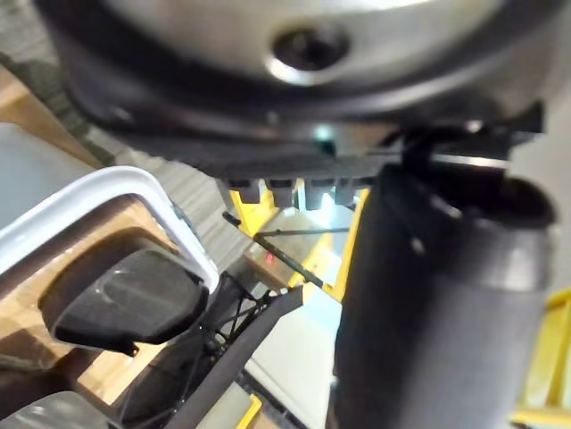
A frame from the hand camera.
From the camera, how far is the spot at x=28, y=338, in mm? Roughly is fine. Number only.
307
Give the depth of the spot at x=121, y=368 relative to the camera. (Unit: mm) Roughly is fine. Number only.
476
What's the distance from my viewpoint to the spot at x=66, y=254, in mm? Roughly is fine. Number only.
304
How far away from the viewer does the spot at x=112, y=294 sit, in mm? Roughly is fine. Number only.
353
